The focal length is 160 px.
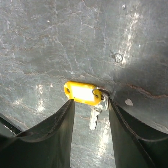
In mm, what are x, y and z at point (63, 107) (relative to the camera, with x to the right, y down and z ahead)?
(-15, 18, 123)

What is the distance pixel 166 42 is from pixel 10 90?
0.238 metres

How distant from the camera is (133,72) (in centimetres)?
12.8

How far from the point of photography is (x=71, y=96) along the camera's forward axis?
0.576 ft

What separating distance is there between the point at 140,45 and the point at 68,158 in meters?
0.096

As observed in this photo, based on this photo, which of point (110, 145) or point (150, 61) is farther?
point (110, 145)

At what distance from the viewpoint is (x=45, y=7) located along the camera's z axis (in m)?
0.160

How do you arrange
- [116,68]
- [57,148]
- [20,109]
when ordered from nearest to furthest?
[57,148] < [116,68] < [20,109]

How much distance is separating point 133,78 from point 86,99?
0.054 m

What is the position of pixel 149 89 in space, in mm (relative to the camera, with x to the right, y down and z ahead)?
(53, 4, 125)

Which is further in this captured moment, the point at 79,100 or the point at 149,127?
the point at 79,100

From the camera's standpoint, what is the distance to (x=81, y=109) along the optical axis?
0.592 feet

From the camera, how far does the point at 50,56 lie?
0.180 metres

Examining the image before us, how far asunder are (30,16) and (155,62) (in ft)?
0.458

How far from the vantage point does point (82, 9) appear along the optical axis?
13.6cm

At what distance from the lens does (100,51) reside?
140mm

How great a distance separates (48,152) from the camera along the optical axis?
0.206 ft

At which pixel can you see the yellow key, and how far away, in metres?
[82, 92], 0.164 metres
